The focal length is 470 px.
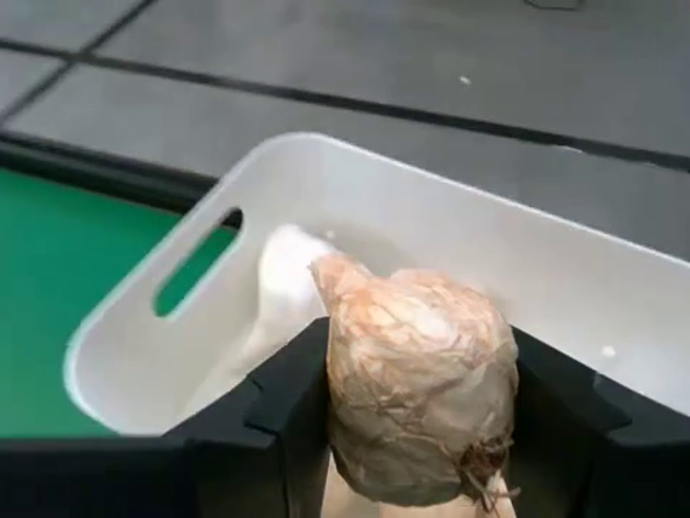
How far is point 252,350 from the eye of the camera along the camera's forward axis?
220mm

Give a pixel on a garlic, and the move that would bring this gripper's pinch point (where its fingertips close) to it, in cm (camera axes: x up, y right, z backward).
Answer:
(417, 377), offset (0.0, -0.1, 3.3)

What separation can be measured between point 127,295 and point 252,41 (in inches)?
84.74

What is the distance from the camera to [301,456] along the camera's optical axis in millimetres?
67

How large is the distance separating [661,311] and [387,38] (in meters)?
2.149

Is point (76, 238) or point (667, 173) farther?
point (667, 173)

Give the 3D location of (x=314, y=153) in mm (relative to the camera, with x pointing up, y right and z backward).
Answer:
(48, -14, -212)

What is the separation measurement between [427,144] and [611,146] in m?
0.661

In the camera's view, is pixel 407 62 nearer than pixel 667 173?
No

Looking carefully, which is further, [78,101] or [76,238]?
[78,101]

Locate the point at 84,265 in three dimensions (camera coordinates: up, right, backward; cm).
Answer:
(-0.4, -15.6, -28.0)

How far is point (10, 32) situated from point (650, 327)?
267.7 cm

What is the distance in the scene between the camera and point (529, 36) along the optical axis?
212.2cm

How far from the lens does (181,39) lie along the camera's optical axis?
6.713 ft

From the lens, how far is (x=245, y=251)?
21.6cm

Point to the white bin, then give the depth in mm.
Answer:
(587, 308), 201 mm

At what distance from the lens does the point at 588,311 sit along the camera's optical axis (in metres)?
0.201

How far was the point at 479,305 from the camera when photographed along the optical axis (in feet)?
0.286

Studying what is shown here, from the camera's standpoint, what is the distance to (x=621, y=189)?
1505 mm
